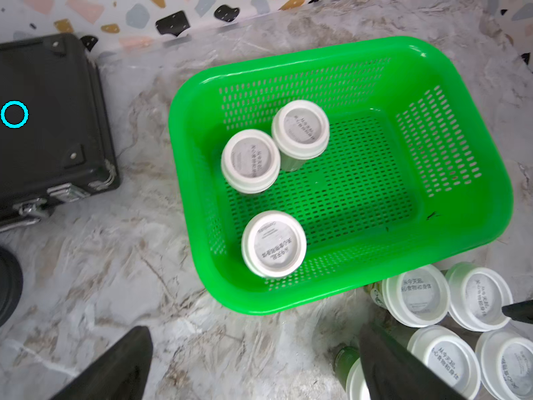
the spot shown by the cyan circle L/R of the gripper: left
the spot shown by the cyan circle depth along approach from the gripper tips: 0.230m
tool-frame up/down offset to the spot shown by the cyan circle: up by 0.059m
